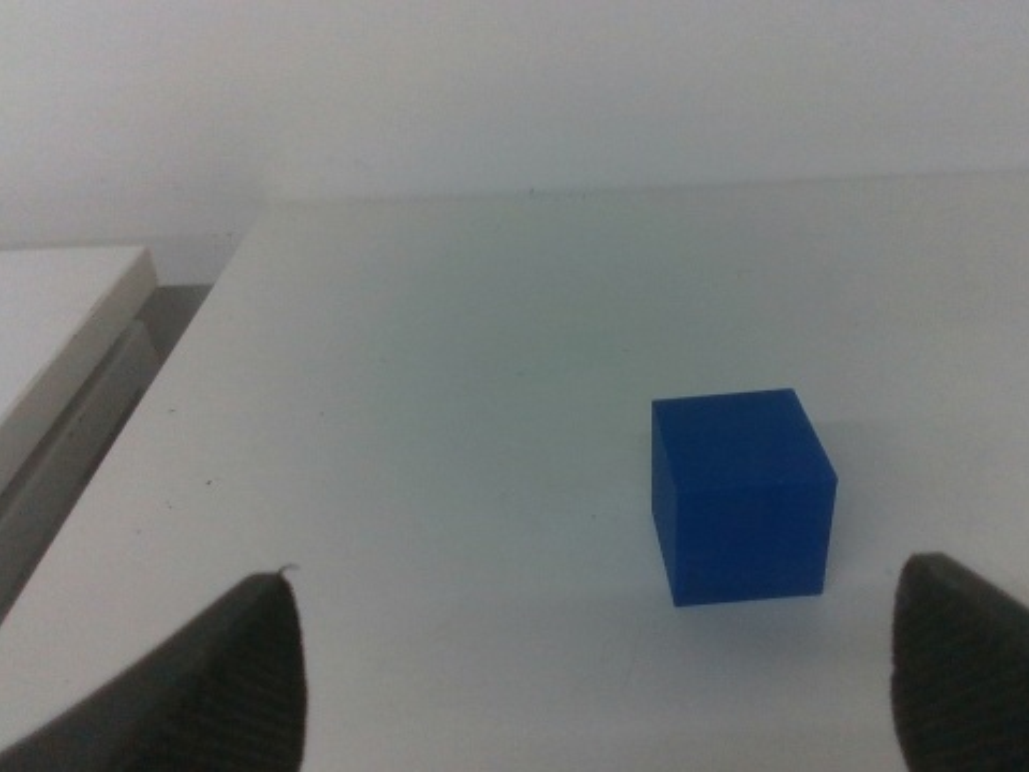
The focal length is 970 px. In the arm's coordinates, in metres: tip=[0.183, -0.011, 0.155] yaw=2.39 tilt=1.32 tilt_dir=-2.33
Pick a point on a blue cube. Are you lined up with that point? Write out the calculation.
Blue cube: pixel (740, 498)
Going straight down, the gripper lands: below the picture
Gap right in the picture ≈ 0.051 m
Gap up in the picture ≈ 0.138 m
Picture right, in the arm's axes = (cos(yaw), sin(yaw)) = (cos(2.39), sin(2.39)) = (-0.731, 0.683)
Picture up, in the arm's axes = (-sin(yaw), cos(yaw)) = (-0.683, -0.731)
Move = gap right × picture right + gap up × picture up = 0.051 × (-0.731, 0.683) + 0.138 × (-0.683, -0.731) = (-0.132, -0.066) m
Target = tip + move = (0.183, -0.011) + (-0.132, -0.066) = (0.051, -0.077) m
Length of the move = √((-0.132)² + (-0.066)²) = 0.148 m
Lined up (within 0.02 m)? 0.148 ≥ 0.02, so no
